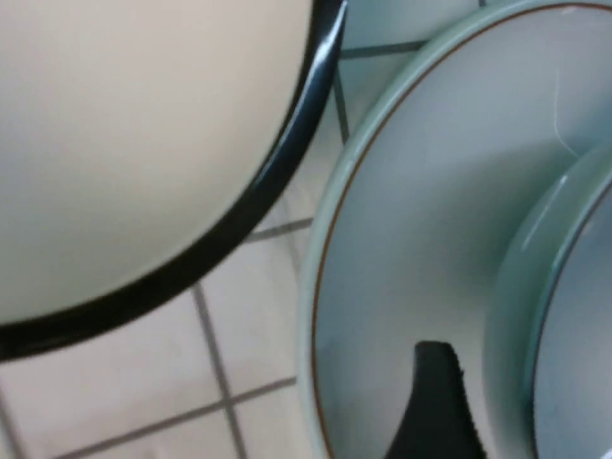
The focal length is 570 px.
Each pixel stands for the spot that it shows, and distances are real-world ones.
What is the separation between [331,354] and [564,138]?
9.0 centimetres

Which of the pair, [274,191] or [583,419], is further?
[583,419]

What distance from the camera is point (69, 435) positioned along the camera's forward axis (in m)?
0.129

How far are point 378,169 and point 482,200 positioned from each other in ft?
0.120

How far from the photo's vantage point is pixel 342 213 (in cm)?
13.1

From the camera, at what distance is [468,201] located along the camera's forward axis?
0.150 meters

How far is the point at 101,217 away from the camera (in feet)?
0.396

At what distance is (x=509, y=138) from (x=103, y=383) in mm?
116

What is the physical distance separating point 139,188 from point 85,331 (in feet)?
0.171

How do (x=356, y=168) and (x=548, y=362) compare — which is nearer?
(x=356, y=168)

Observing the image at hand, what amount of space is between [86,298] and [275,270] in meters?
0.066

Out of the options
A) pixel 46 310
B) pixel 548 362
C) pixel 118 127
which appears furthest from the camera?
pixel 548 362

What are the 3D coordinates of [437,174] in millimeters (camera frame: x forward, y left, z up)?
(143, -33, 14)

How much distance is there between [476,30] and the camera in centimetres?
13.2

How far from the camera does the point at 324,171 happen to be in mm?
141

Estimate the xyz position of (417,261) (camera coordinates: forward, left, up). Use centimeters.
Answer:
(14.6, -2.9, -0.8)

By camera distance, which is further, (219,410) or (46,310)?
(219,410)

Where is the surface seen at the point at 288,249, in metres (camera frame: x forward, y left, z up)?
(0.141, 0.004, -0.005)

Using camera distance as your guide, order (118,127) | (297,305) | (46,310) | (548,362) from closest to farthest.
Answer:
(46,310)
(118,127)
(297,305)
(548,362)

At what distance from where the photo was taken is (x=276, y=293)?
141mm

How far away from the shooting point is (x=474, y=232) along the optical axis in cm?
15.3

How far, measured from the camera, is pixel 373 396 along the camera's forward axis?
0.472ft

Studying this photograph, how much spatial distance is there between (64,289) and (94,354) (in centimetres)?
4.9
